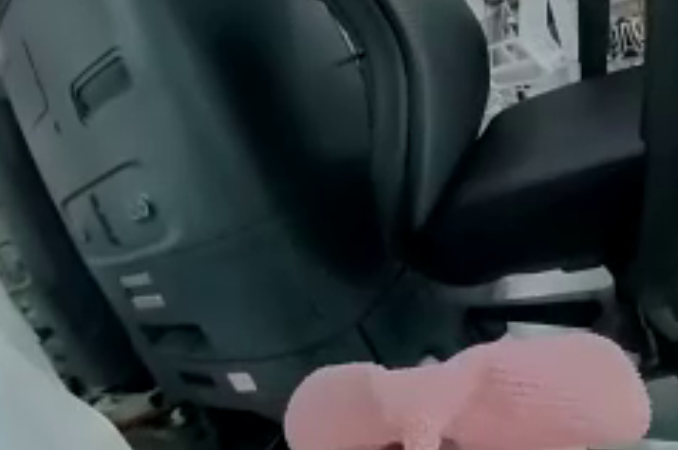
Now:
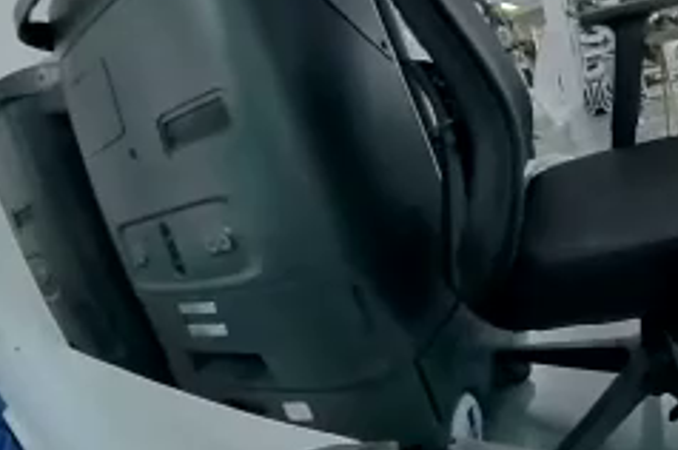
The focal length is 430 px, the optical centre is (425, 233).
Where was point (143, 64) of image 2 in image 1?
[55, 33]
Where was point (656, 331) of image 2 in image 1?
[619, 279]
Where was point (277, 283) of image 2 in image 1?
[202, 247]
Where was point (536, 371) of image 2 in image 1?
[511, 329]
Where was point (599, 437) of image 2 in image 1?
hidden
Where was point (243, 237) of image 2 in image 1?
[159, 202]
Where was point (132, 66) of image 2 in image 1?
[47, 37]
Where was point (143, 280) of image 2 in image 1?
[90, 256]
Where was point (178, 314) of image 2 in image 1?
[122, 288]
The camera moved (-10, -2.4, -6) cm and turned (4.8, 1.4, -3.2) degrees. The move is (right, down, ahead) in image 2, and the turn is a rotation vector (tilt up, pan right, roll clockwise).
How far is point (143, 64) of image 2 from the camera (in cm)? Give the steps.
Same point in image 1: (55, 33)
Lens distortion: too large to triangulate
Depth by eye ≈ 50.5 cm
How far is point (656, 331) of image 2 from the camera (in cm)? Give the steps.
Same point in image 1: (619, 279)
Lens distortion: too large to triangulate
Depth by eye ≈ 66.2 cm
